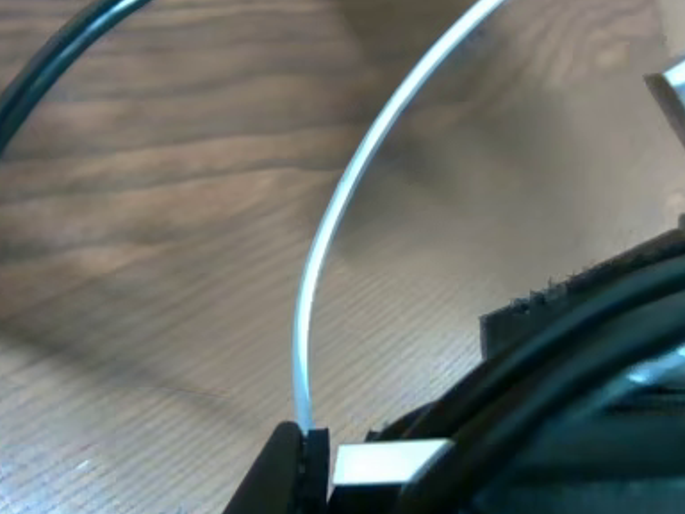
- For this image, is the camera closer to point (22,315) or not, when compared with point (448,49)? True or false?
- True.
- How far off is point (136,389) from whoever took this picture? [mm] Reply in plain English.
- Looks like 196 millimetres.
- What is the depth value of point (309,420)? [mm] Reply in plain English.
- I'd say 238 millimetres.
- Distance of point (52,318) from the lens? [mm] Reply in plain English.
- Around 180 millimetres.
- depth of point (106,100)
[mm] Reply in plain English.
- Around 200 millimetres.
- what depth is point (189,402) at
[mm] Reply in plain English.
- Point (189,402) sits about 210 millimetres away.
